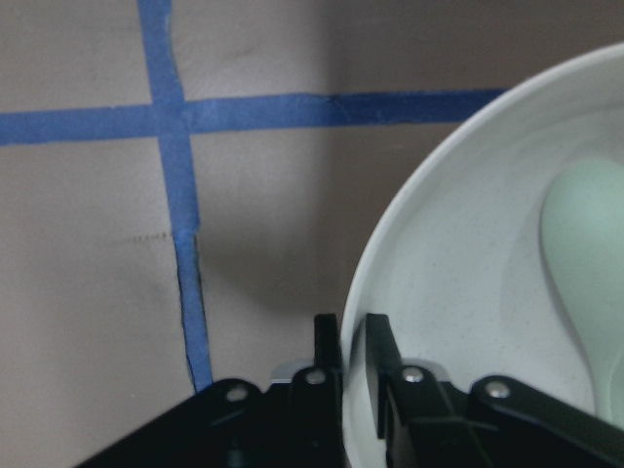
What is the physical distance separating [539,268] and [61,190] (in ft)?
0.536

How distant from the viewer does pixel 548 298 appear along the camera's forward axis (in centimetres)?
16.3

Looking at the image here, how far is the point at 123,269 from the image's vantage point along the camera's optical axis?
0.521 feet

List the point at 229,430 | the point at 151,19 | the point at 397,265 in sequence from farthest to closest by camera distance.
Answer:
the point at 397,265, the point at 151,19, the point at 229,430

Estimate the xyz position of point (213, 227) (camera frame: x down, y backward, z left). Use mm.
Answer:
(-2, -155, 36)

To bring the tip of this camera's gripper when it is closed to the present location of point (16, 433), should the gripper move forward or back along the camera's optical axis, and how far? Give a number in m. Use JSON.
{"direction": "forward", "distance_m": 0.020}

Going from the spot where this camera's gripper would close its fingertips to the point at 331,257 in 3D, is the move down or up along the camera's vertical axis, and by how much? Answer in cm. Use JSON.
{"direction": "up", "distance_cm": 3.0}

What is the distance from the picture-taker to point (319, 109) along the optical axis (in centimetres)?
14.4

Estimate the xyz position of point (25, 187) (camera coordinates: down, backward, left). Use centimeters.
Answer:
(-1.5, -14.8, 9.6)

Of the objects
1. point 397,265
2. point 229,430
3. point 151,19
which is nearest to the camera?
point 229,430

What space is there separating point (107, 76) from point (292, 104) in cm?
5.6

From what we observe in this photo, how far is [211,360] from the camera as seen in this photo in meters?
0.173

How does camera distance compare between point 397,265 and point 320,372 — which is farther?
point 397,265

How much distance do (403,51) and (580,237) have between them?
0.085m

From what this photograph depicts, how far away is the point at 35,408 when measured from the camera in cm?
17.6

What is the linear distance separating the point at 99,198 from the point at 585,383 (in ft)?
0.612

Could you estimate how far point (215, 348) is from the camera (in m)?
0.171

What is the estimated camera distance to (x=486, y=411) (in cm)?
10.1

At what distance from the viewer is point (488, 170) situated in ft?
0.482

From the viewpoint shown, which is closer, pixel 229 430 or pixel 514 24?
pixel 229 430

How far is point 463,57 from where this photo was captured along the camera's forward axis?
0.462 ft

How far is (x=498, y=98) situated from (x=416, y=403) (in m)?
0.096

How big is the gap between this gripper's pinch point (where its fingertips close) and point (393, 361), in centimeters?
3.9

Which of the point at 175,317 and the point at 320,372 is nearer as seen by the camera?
the point at 320,372

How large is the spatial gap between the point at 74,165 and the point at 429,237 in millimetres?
118

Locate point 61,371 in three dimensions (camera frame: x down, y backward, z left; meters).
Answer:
(0.053, -0.171, 0.097)

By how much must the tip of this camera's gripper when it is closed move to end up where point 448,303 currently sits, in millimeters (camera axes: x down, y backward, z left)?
(-13, -3, -34)
